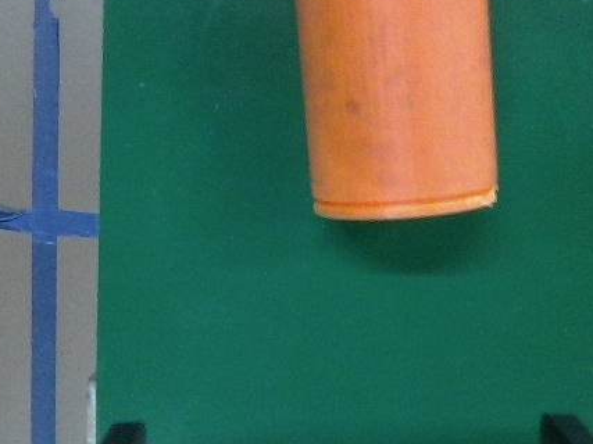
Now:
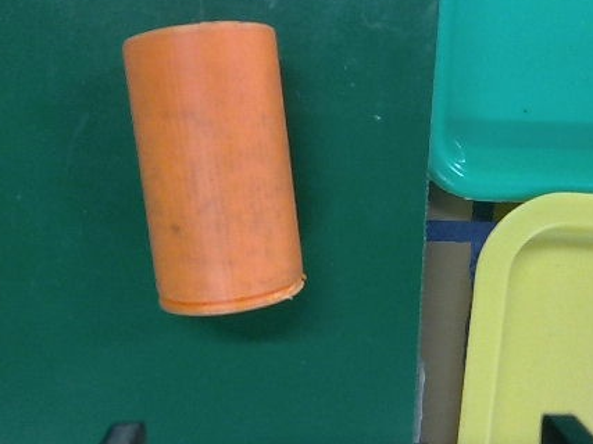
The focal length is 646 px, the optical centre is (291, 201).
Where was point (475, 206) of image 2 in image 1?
out of view
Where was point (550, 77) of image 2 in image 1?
out of view
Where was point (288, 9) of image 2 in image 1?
out of view
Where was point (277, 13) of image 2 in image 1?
out of view
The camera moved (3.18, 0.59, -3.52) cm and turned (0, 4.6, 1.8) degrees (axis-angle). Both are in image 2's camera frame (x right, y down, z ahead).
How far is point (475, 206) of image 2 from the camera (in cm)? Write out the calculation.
Same point in image 1: out of view, so can't triangulate
Depth ≈ 29.5 cm
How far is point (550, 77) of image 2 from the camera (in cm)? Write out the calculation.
Same point in image 1: out of view, so can't triangulate
Depth ≈ 28.9 cm
